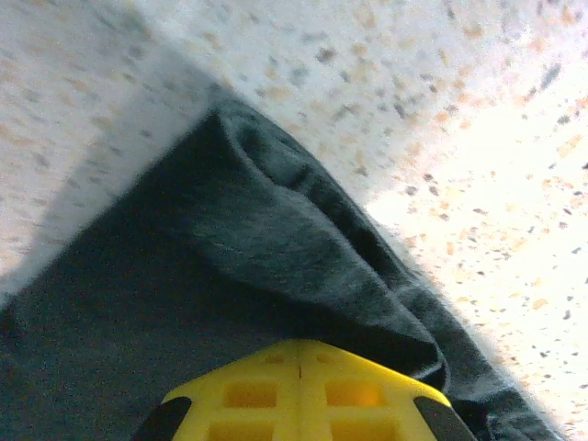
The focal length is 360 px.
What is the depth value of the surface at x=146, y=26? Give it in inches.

It's 2.7 inches away.

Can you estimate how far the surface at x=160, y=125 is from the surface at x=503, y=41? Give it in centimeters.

approx 7.1 centimeters

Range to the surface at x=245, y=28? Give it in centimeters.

Roughly 6.8 centimeters.

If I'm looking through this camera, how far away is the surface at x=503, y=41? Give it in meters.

I'd estimate 0.067 meters.

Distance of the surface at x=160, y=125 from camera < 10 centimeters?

Yes.

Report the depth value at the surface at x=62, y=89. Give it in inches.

2.9 inches from the camera.

